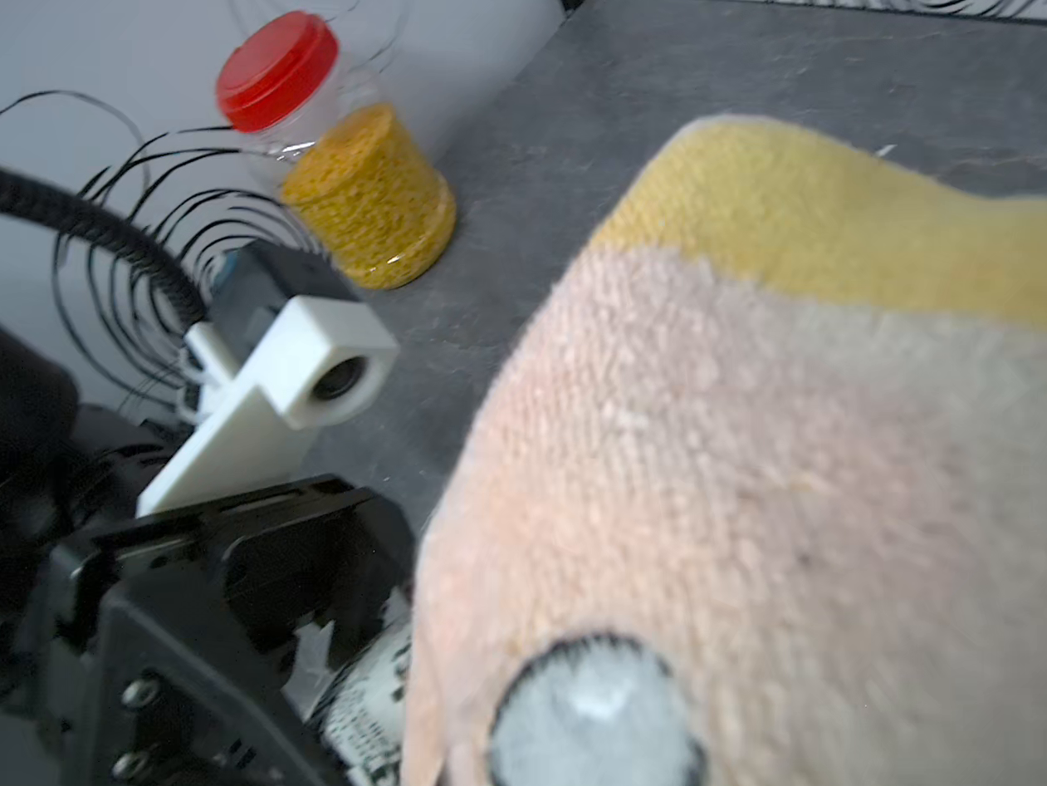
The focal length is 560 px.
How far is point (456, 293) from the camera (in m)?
0.530
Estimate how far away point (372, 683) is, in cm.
13.3
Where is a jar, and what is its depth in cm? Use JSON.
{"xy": [349, 171], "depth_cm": 47.2}
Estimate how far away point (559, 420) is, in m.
0.070
